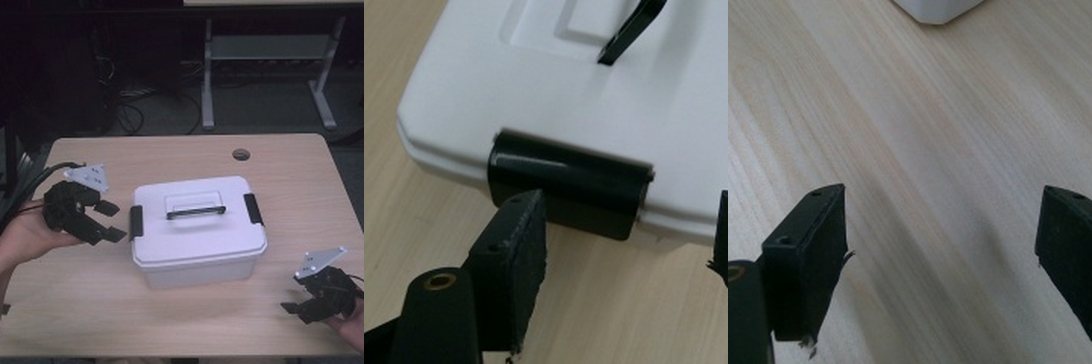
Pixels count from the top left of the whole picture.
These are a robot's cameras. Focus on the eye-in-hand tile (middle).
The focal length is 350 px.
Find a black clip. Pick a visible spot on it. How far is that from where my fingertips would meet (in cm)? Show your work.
Where the fingertips would meet: at (632, 213), depth ≈ 11.2 cm
Black clip: at (570, 184), depth ≈ 14.6 cm
Forward = object depth - fingertip depth = 14.6 - 11.2 = 3.4 cm
Right of the fingertips ≈ -2.2 cm
Down from the fingertips ≈ -1.0 cm
Distance = sqrt(forward^2 + right^2 + down^2) = sqrt(3.4^2 + (-2.2)^2 + (-1.0)^2) = 4.2 cm
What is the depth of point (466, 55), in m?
0.17
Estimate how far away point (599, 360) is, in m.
0.26
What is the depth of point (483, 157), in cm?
15.0
